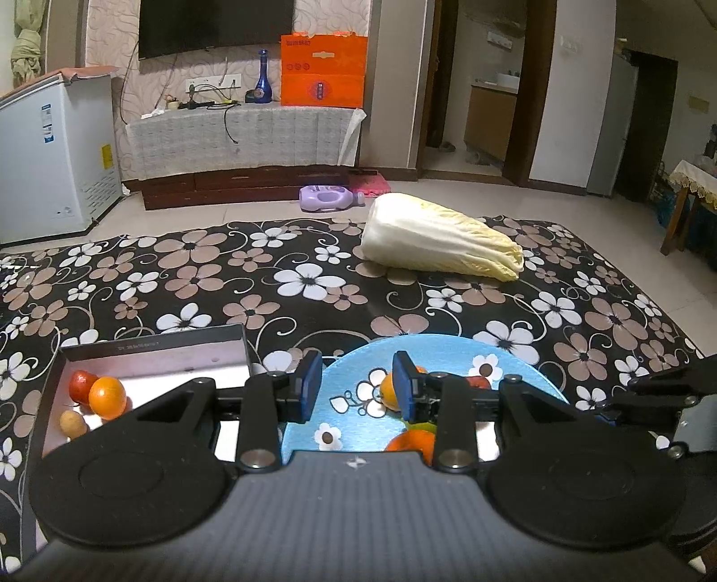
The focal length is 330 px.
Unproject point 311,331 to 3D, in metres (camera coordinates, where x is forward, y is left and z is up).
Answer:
(0.306, 0.043, -0.046)

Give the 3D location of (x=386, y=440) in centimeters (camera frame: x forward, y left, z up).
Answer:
(21.4, -2.0, -11.1)

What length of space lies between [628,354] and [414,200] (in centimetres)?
32.5

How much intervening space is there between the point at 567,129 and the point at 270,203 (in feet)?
7.958

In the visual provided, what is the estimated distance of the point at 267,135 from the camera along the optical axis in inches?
59.06

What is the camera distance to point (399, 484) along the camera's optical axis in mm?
51

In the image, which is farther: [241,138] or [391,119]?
[391,119]

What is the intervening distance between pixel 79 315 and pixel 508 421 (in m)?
0.413

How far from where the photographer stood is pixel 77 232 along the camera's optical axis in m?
1.334

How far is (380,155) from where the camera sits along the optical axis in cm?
208.0

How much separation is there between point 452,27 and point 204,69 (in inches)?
95.28

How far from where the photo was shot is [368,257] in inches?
15.57

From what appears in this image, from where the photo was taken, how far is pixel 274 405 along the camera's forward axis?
8.5 centimetres

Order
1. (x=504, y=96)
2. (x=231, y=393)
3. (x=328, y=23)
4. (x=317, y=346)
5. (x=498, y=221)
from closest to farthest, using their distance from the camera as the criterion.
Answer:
1. (x=231, y=393)
2. (x=317, y=346)
3. (x=498, y=221)
4. (x=328, y=23)
5. (x=504, y=96)

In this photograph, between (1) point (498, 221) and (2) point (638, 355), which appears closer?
(2) point (638, 355)

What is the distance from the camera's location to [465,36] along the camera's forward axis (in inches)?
101.41

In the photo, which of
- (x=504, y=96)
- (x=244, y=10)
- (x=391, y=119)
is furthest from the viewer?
(x=504, y=96)

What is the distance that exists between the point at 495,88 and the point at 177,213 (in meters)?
2.931

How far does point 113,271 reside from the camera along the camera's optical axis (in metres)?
0.357

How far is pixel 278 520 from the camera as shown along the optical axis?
0.142 ft

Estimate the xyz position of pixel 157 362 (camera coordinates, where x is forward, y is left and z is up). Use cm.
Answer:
(23.3, 16.4, -6.6)

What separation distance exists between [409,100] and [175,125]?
1397mm

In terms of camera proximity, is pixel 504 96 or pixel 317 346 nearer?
pixel 317 346
